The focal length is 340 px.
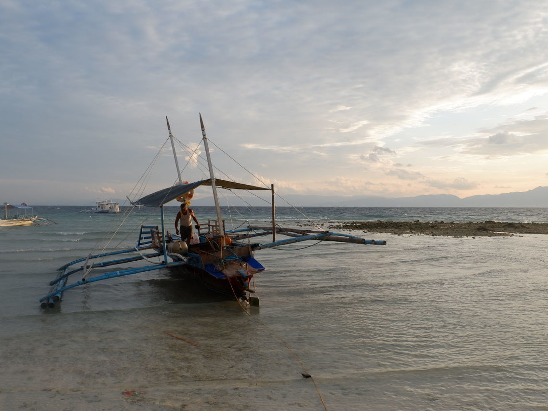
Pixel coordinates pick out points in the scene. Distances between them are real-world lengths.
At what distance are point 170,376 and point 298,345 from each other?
2422 millimetres

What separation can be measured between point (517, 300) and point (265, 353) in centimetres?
757

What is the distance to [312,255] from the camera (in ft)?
62.3

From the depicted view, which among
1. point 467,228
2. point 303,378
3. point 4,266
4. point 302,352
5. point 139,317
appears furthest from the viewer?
point 467,228

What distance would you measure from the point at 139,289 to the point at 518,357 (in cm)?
1031

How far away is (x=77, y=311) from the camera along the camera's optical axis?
8.80 m

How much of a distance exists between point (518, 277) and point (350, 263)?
636cm

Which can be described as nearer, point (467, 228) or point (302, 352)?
point (302, 352)

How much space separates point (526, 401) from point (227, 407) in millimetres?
4050

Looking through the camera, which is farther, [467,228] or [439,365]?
[467,228]

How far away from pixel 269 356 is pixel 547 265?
14605 millimetres

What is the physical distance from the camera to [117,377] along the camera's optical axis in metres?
5.31

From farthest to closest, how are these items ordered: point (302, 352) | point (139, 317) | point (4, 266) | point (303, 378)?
point (4, 266) → point (139, 317) → point (302, 352) → point (303, 378)

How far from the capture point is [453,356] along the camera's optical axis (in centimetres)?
609

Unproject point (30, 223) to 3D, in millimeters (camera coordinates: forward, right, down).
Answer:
(42205, -30806, 2338)

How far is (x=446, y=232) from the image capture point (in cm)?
3242

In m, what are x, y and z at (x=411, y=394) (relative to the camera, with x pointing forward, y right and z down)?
(4.92, 1.94, 2.67)

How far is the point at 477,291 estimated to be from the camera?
10736 millimetres

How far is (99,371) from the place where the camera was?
5.49 metres

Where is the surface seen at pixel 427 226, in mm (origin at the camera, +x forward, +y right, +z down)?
(39255, 17279, 2410)

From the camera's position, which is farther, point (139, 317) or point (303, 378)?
point (139, 317)

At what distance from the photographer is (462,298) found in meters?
9.90

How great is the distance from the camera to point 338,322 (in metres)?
7.89
